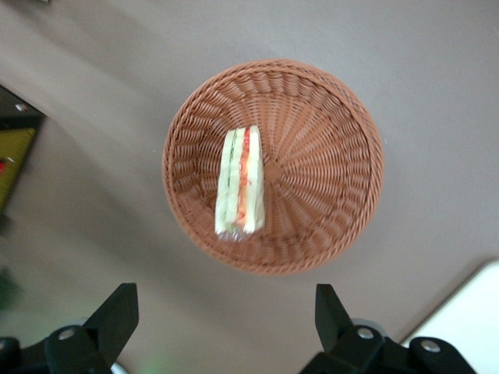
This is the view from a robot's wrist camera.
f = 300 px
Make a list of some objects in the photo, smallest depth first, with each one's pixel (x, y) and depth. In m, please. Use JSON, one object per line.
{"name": "wrapped sandwich", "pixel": [239, 206], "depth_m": 0.358}
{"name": "brown wicker basket", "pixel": [322, 147], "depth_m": 0.425}
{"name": "black and yellow box", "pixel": [20, 122], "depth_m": 0.429}
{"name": "white rectangular object", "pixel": [468, 320], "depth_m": 0.490}

